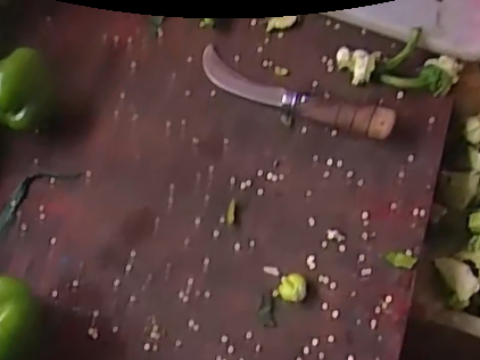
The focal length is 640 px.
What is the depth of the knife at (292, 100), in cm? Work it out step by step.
Edge pixels: (202, 61), (391, 130)
Actual size across the view ≈ 16.4 cm
Size in the image = sqrt((391 - 202)^2 + (130 - 61)^2) = 201 px
Distance from the camera = focal length * actual size / size in the image = 640 * 16.4 / 201 = 52.2 cm
